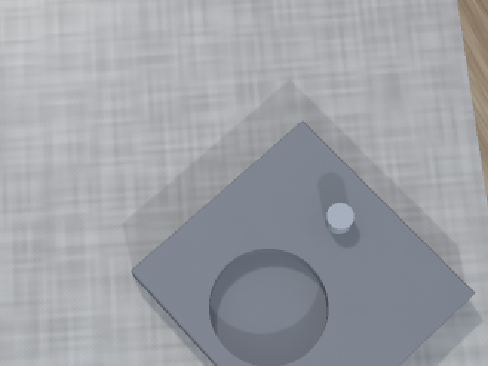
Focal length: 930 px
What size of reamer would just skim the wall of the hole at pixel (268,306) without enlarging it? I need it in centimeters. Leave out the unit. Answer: 5.1
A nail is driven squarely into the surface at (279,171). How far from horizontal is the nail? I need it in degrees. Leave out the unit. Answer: 90
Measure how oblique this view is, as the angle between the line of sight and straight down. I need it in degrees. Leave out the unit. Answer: 18
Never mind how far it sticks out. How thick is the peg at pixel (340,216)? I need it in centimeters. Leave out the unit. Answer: 1.2
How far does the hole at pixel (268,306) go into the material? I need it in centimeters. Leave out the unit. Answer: 0.8
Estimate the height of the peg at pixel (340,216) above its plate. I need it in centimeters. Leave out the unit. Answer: 0.8
